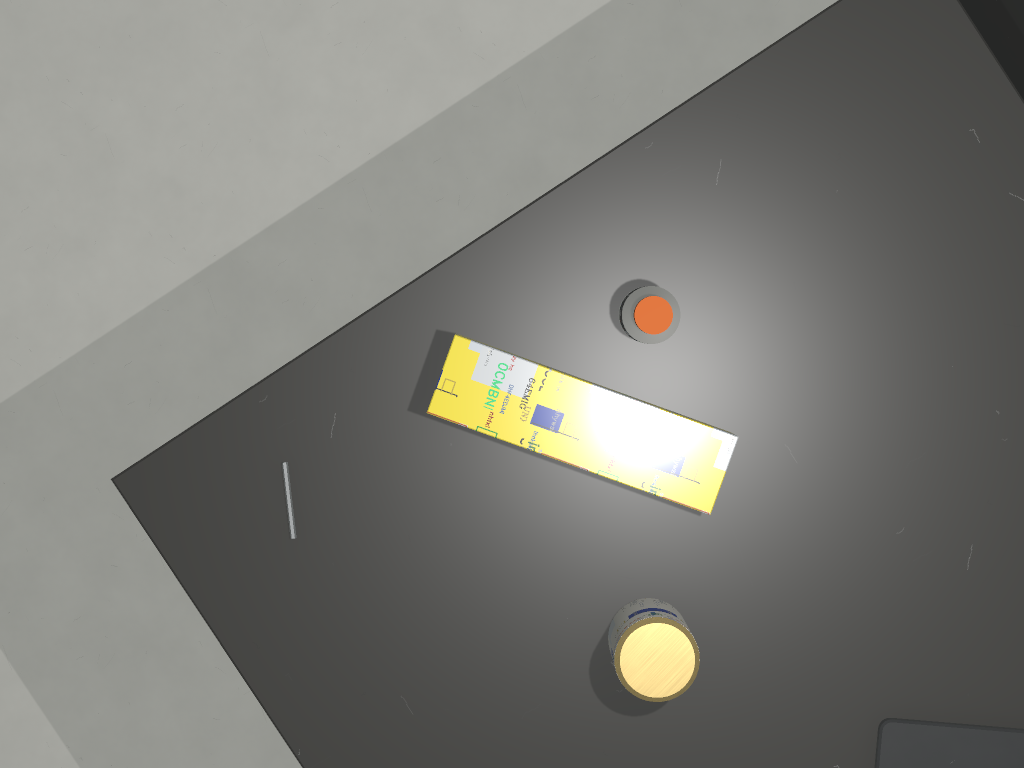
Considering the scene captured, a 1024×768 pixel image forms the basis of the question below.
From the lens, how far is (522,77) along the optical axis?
2570 millimetres

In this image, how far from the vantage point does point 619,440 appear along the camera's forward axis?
5.930ft

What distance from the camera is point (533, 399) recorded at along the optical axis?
180.6 cm

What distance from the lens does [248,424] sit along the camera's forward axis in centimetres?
187.2

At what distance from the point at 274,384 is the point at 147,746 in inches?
33.96

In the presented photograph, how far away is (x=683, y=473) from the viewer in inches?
71.19

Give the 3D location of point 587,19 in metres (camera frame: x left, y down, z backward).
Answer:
(-0.085, -0.410, -2.568)

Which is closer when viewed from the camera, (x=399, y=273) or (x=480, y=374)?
(x=480, y=374)

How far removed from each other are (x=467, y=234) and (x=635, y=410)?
0.806m

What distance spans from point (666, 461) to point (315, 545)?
0.301m

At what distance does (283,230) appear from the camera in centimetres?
257.6

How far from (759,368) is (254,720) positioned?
963mm

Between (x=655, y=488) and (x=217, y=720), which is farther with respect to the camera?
(x=217, y=720)

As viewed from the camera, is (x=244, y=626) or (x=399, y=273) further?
(x=399, y=273)

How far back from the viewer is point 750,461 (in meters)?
1.874

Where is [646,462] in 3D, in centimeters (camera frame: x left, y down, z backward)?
(-10.7, 6.2, -180.8)

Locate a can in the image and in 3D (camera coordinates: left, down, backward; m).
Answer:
(653, 650), at (-0.109, 0.205, -1.756)

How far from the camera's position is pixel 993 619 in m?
1.878
